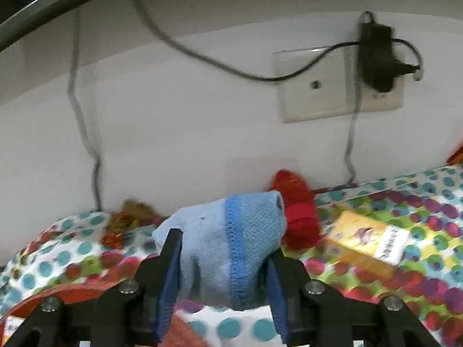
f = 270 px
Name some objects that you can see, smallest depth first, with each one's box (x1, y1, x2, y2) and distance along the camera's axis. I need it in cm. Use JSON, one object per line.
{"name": "black power adapter", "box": [358, 12, 422, 93], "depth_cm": 22.6}
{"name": "yellow box", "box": [326, 210, 410, 277], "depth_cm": 23.3}
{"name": "red cloth bundle", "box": [270, 169, 320, 251], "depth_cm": 27.9}
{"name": "white wall outlet", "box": [273, 48, 404, 123], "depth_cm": 28.9}

